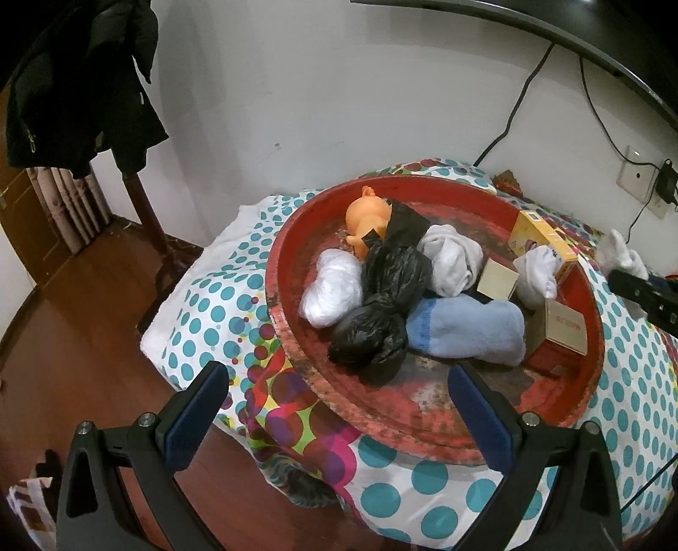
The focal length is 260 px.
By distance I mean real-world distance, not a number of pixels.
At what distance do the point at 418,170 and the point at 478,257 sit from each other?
224 mm

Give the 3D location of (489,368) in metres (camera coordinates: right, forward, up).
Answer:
(0.118, 0.171, -0.063)

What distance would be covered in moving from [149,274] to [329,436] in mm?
1403

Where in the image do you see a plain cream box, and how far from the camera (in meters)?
(498,279), 0.176 meters

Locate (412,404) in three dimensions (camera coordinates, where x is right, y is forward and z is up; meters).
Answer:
(0.050, 0.159, -0.078)

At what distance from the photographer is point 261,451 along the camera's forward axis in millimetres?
190

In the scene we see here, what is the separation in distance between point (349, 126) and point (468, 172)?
252 mm

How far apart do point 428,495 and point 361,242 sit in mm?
198

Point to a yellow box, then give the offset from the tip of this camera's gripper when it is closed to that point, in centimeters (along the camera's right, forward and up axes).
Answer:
(544, 237), offset (21.6, 7.5, 8.7)

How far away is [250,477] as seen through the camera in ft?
1.88

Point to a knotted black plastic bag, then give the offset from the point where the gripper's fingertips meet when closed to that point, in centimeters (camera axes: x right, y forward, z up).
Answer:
[381, 305], offset (3.0, 4.6, 2.3)

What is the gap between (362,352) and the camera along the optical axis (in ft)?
0.51

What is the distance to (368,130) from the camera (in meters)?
0.44

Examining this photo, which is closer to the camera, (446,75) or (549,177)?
(446,75)

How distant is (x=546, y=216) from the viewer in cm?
32.7

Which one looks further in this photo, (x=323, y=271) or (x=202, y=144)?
(x=202, y=144)

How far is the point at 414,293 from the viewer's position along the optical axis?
0.18m

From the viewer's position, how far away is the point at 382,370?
0.16 meters

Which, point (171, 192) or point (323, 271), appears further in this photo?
point (171, 192)

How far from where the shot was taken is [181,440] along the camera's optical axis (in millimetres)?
60

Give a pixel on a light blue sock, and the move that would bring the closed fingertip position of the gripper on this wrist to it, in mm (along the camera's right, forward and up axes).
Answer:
(466, 328), offset (88, 31, 7)

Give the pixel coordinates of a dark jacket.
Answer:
(80, 84)
